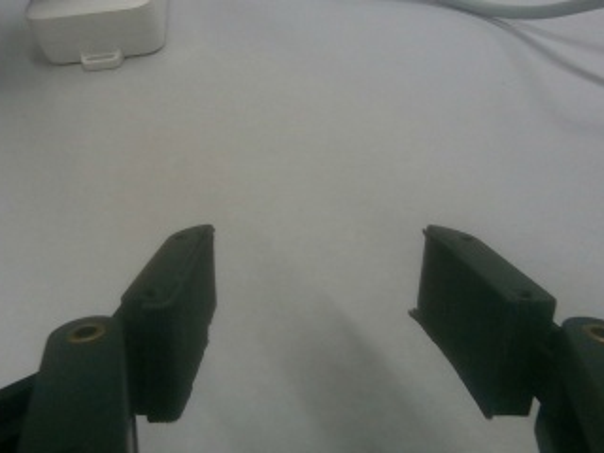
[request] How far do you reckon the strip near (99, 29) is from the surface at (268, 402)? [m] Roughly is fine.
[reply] 0.21 m
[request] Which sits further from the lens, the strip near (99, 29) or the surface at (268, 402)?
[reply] the strip near (99, 29)
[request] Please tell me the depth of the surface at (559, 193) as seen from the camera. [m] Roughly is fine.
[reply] 0.18 m
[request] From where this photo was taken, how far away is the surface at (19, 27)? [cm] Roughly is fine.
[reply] 26 cm
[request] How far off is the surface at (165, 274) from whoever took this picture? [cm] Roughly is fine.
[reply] 7 cm
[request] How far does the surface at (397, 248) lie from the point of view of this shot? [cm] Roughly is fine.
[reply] 16 cm
